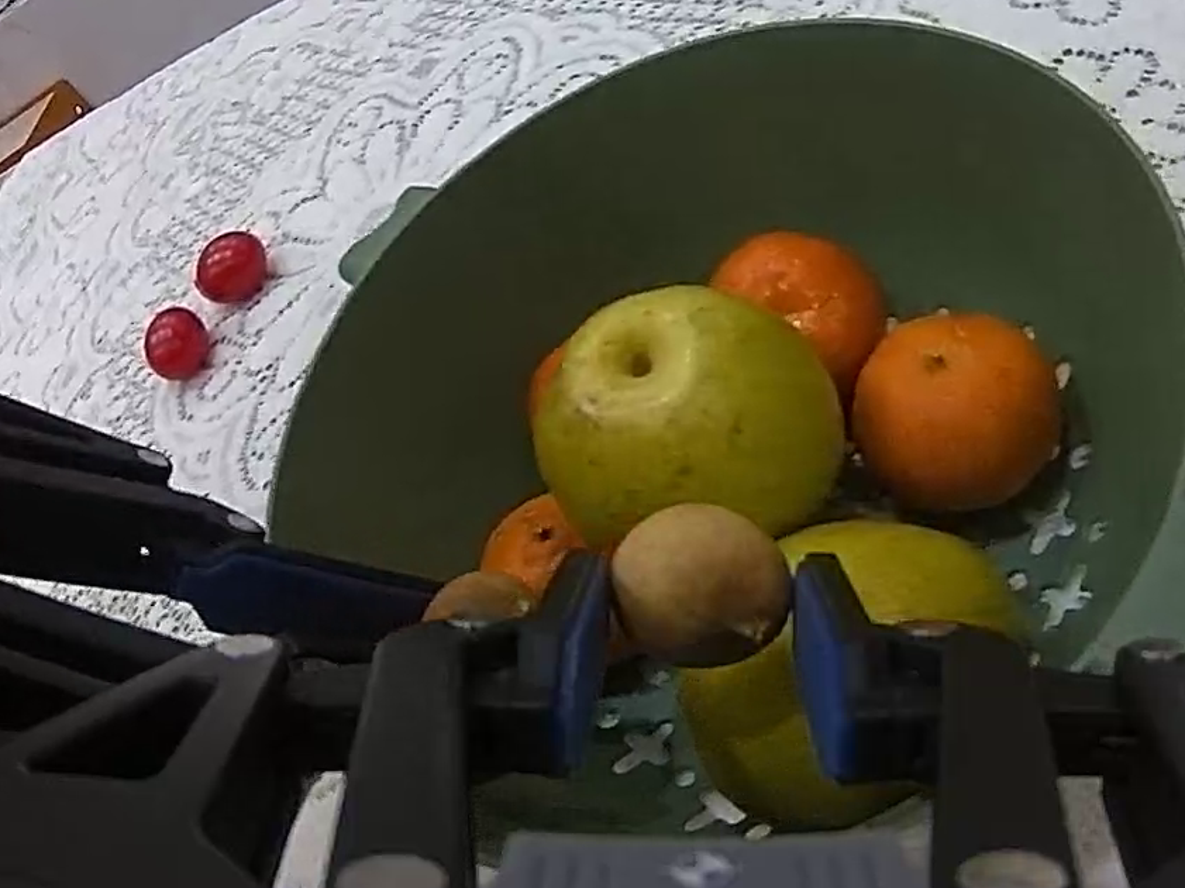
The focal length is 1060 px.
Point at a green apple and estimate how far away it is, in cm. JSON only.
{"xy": [685, 392], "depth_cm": 20.0}
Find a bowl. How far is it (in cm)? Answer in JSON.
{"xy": [934, 151], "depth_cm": 24.7}
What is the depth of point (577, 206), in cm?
27.8
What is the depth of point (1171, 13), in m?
0.315
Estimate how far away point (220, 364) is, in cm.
41.6
